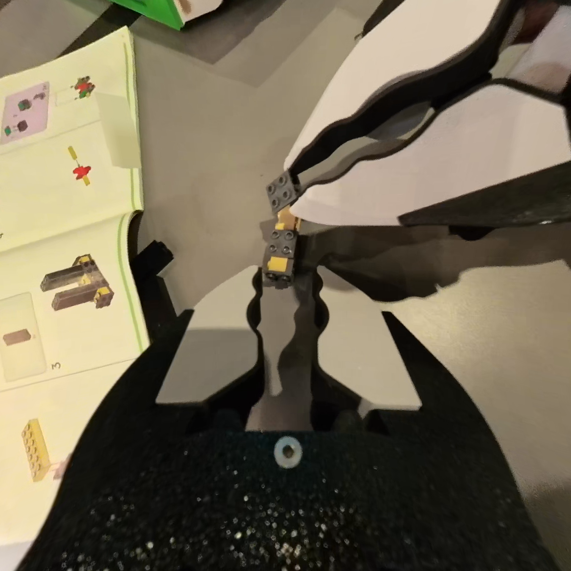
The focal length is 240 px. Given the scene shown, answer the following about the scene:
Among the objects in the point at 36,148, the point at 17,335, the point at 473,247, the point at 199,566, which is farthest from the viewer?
the point at 36,148

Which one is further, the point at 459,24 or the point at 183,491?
the point at 459,24

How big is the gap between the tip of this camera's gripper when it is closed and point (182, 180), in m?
0.112

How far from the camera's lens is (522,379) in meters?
0.118

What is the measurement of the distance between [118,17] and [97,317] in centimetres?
31.2

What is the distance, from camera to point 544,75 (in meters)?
0.069

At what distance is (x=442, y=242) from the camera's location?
140 millimetres

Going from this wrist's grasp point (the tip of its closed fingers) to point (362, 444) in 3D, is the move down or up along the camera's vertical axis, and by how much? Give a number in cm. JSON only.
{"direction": "down", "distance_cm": 4.3}

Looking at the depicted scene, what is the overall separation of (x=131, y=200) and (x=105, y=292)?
0.242 ft

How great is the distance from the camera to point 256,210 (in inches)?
6.51

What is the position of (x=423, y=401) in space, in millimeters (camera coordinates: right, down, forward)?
(37, 31, 63)

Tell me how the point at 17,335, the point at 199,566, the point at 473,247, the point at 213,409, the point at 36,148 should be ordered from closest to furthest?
the point at 199,566
the point at 213,409
the point at 473,247
the point at 17,335
the point at 36,148

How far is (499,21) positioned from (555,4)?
0.025 metres

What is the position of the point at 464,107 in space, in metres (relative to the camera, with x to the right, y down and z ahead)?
(0.052, -0.051, 0.069)

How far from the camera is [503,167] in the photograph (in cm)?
6.6

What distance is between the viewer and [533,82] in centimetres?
7.2

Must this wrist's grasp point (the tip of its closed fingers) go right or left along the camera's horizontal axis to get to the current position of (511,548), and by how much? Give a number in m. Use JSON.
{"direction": "right", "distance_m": 0.037}

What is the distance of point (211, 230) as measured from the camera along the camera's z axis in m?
0.167

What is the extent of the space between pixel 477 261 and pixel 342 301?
0.093m

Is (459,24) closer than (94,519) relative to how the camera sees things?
No

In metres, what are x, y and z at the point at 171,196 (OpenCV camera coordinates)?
(-0.086, -0.067, 0.180)

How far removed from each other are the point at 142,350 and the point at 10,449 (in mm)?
102

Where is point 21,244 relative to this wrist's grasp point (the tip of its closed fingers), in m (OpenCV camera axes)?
(-0.207, -0.023, 0.043)

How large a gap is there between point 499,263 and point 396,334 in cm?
9.7

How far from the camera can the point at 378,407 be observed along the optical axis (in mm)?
62

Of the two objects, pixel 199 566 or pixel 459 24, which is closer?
pixel 199 566

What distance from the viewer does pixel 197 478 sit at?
0.150 feet
